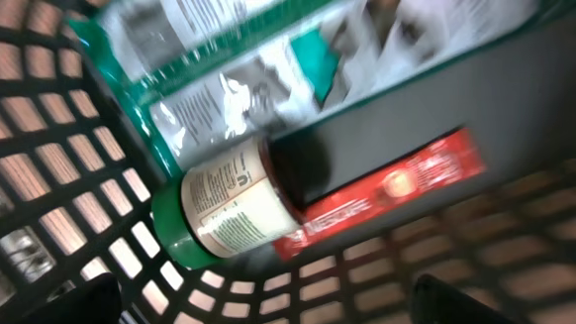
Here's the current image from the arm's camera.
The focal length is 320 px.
From the wrist camera, does the packet at column 447, row 162 show up left or right of the gripper? -> right
From the wrist camera, does the basket at column 51, row 174 show up left or right of the gripper? -> left
What's the along-axis gap between the gripper tips and the basket at column 51, row 174? (Unit: inches) A rough figure will do. -> 4 inches
What's the forward offset of the packet at column 447, row 162 from the fingertips along the tool axis? (Unit: inches) A rough figure will do. -> 5 inches
